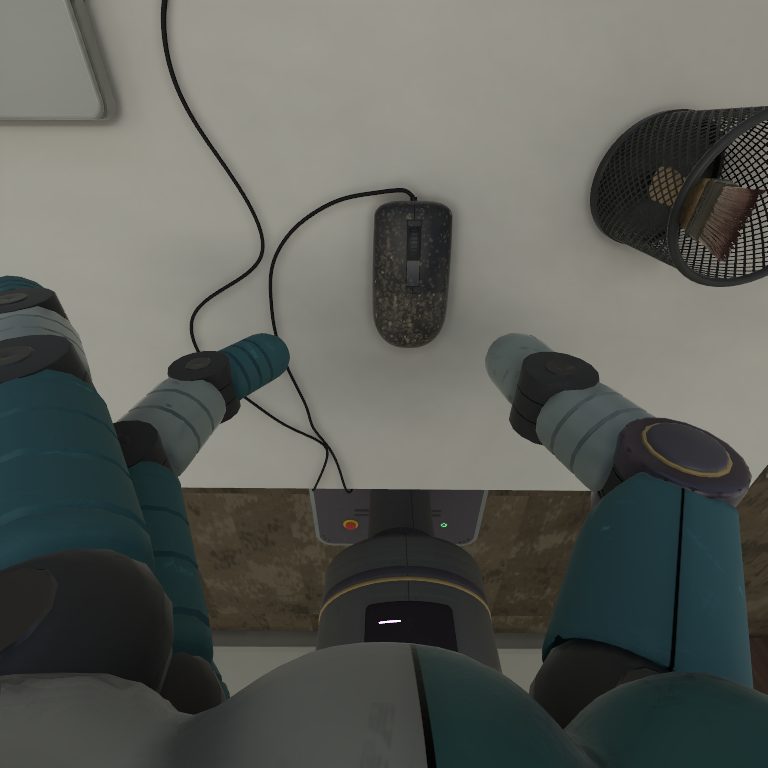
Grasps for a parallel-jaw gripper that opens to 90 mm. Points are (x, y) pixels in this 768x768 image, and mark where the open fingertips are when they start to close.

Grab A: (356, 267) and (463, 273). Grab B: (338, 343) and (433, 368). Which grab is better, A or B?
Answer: A

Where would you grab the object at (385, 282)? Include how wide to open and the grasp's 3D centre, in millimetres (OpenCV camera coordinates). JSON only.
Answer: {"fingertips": [[358, 276], [461, 276]], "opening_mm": 79, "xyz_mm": [20, -83, 291]}

